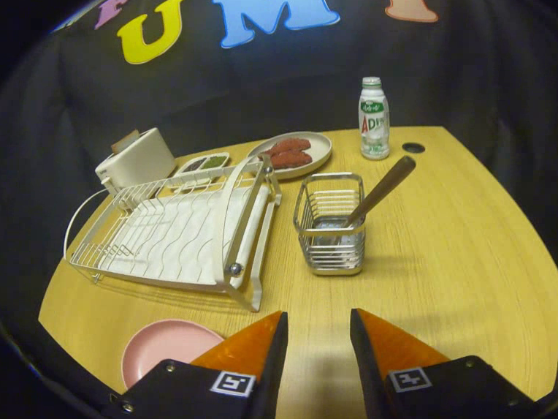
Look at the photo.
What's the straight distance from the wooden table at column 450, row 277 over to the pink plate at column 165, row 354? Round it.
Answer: Approximately 37 cm.
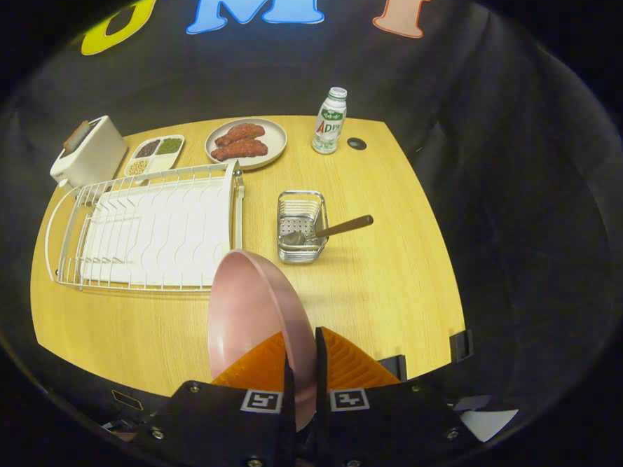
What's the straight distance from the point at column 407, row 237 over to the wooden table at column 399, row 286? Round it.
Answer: Approximately 12 cm.
